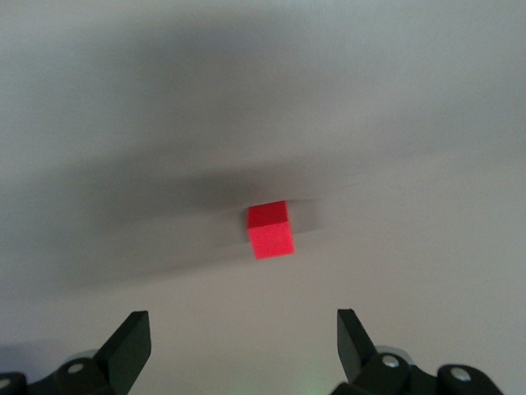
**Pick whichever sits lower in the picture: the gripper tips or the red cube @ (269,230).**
the gripper tips

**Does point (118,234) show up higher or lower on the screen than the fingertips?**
higher

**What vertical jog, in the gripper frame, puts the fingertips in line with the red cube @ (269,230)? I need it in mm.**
22mm up

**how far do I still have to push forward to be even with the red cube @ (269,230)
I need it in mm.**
roughly 105mm

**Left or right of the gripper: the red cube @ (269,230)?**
right

